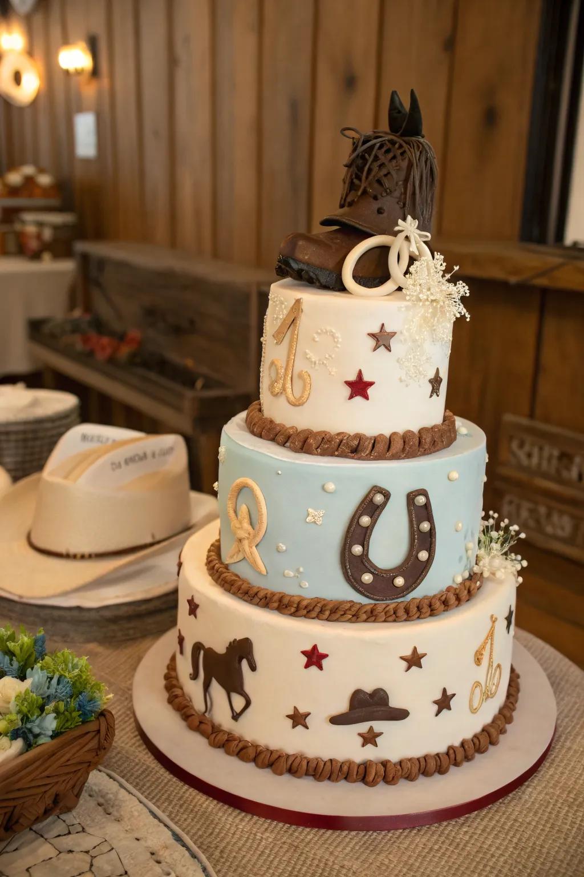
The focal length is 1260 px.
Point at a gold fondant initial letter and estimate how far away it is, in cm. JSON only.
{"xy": [289, 366], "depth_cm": 98.2}
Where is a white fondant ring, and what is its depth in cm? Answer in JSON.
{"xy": [393, 263], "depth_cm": 95.5}
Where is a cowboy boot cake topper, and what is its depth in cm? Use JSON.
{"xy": [369, 202], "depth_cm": 97.9}
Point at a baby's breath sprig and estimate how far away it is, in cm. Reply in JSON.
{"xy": [429, 314], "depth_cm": 96.0}
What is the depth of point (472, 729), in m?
1.005
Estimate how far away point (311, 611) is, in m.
0.957
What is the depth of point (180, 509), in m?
1.269
